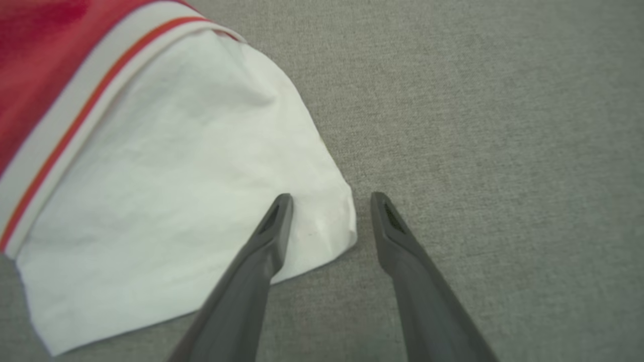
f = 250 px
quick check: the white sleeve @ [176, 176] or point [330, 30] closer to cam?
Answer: the white sleeve @ [176, 176]
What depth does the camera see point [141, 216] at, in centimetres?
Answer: 9.9 centimetres
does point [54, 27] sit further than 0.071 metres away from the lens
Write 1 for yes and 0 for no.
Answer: 1
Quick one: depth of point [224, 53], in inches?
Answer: 4.2 inches
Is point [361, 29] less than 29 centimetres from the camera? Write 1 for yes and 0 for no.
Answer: 1
